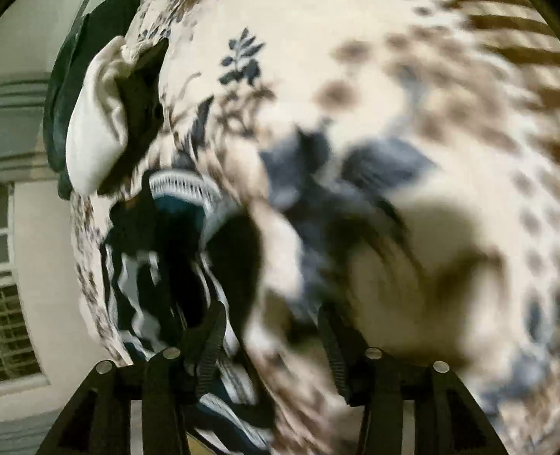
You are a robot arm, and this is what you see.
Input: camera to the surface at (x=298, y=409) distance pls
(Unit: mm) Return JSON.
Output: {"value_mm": 149}
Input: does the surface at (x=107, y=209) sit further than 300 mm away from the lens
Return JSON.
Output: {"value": true}
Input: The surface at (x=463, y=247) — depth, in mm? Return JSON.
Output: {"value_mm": 91}
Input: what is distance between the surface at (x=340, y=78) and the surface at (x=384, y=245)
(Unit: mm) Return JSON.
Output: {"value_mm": 107}
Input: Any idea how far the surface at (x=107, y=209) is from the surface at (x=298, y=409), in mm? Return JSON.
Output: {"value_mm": 537}
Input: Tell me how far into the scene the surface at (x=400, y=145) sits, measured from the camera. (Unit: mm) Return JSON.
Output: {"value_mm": 110}
